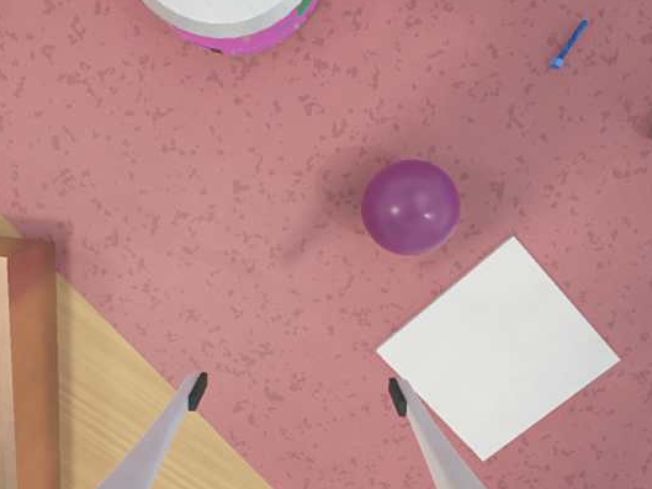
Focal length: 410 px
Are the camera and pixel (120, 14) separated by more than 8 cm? yes
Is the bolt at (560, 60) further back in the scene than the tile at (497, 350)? no
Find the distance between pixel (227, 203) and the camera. Approximately 20.4 cm.
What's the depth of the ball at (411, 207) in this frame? That's 16.5 cm.
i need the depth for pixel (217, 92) 19.3 cm.
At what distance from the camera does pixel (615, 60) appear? About 19.7 cm.
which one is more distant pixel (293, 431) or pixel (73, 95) That's pixel (293, 431).
